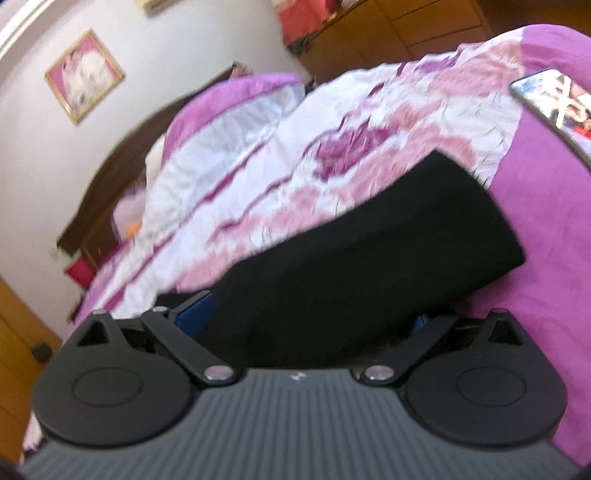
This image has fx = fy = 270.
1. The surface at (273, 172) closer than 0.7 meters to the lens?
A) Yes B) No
A
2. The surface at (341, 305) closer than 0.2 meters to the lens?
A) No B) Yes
B
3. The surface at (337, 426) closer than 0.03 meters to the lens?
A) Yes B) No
B
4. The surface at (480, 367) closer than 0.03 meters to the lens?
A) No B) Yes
A
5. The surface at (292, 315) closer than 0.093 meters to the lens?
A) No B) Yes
A
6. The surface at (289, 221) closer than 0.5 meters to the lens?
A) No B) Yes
B
